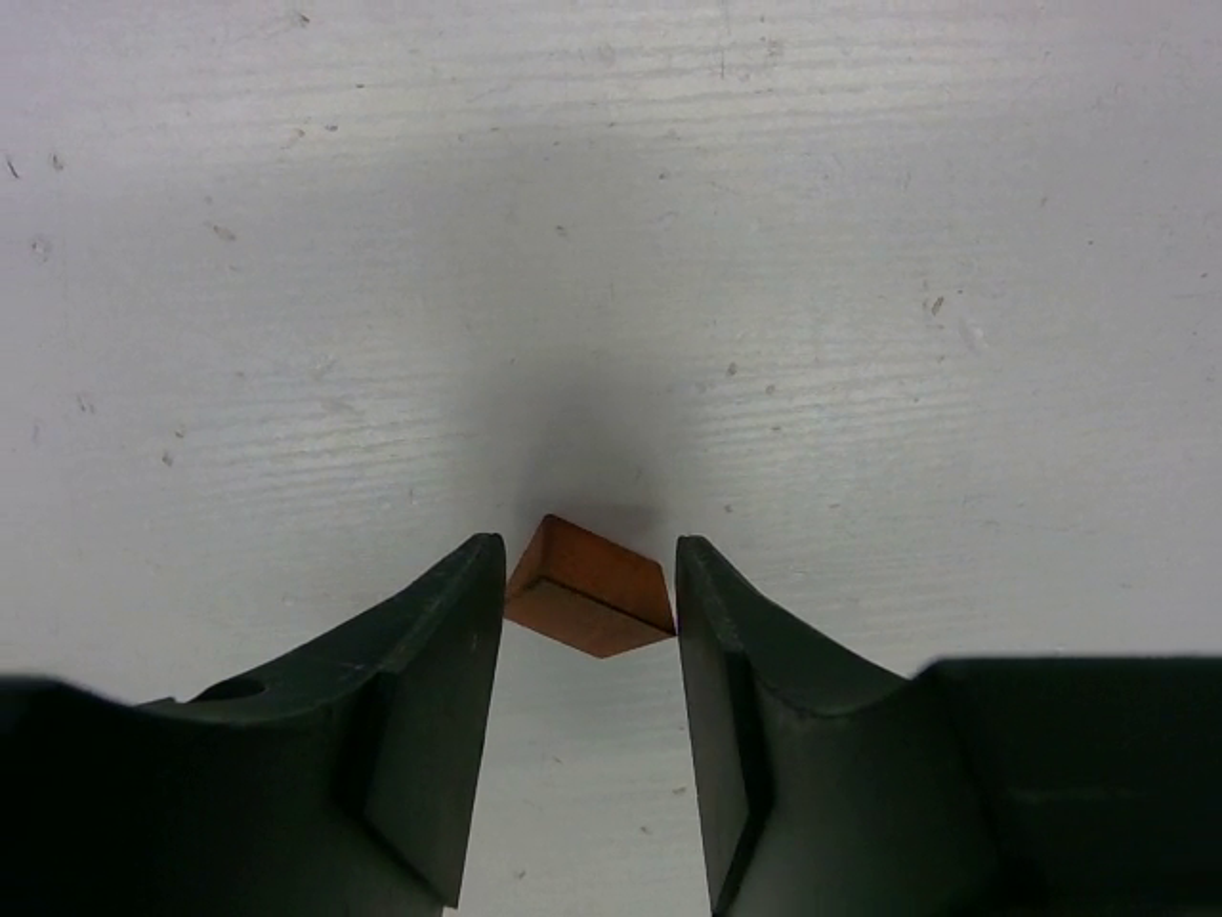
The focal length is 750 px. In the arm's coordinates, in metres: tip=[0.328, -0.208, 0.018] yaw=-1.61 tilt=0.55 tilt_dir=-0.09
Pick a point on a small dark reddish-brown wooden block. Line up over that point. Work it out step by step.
Small dark reddish-brown wooden block: at (594, 591)
Where the gripper would land: (582, 584)
Error right in the image ≈ 0.002 m
Error up in the image ≈ -0.002 m
Image right, in the arm's axes = (cos(yaw), sin(yaw)) = (cos(-1.61), sin(-1.61)) = (-0.039, -0.999)
Image up, in the arm's axes = (-sin(yaw), cos(yaw)) = (0.999, -0.039)
Move = error right · image right + error up · image up = 0.002 · (-0.039, -0.999) + (-0.002) · (0.999, -0.039) = (-0.002, -0.002) m
New position = tip + move = (0.328, -0.208) + (-0.002, -0.002) = (0.326, -0.210) m
Length of the move = √((-0.002)² + (-0.002)²) = 0.003 m
Already lined up (within 0.02 m)? 0.003 < 0.02, so yes
